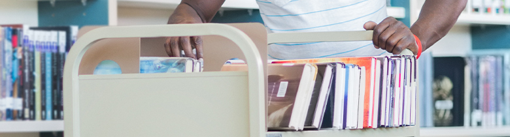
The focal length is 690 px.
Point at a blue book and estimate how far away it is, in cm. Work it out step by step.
Position in the image: (48, 76)
Endpoints: (48, 119), (50, 33)
Span in the image = √((50 − 48)² + (119 − 33)²) = 86 px
Real span ≈ 22.3 cm
Depth = focal length × real span / span in the image = 690 × 22.3 / 86 = 178.9 cm
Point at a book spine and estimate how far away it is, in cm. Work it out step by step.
Position in the image: (8, 75)
Endpoints: (8, 28), (8, 119)
Span in the image = 119 − 28 = 91 px
Real span ≈ 23.2 cm
Depth = focal length × real span / span in the image = 690 × 23.2 / 91 = 175.9 cm
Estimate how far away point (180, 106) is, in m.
1.031
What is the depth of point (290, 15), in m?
1.501
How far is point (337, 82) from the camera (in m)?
1.121
